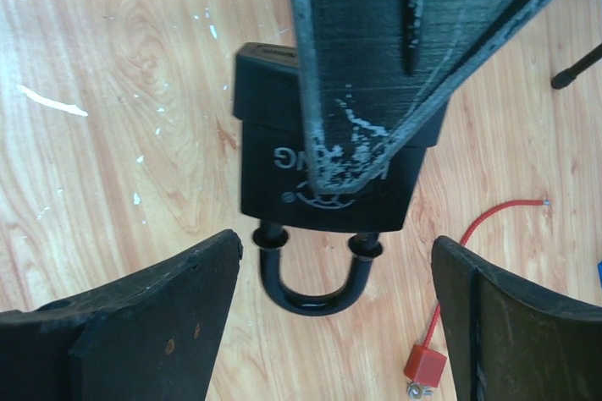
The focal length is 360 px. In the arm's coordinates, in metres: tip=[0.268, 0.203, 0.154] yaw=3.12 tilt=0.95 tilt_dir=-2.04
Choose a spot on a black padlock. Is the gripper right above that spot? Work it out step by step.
Black padlock: at (366, 212)
Spot straight below the gripper: (334, 239)
Offset right in the picture ≈ -0.011 m, after correcting for the viewing angle (in raw pixels, the point is right of the landing spot)
Offset up in the picture ≈ 0.015 m
Picture right, in the arm's axes = (cos(yaw), sin(yaw)) = (cos(3.12), sin(3.12)) = (-1.000, 0.022)
Picture up, in the arm's axes = (-sin(yaw), cos(yaw)) = (-0.022, -1.000)
Move = offset right · picture right + offset up · picture up = -0.011 · (-1.000, 0.022) + 0.015 · (-0.022, -1.000) = (0.011, -0.015) m
Target = tip + move = (0.268, 0.203) + (0.011, -0.015) = (0.279, 0.188) m
Distance to move = √(0.011² + (-0.015)²) = 0.019 m
Lined up (within 0.02 m)? 0.019 < 0.02, so yes
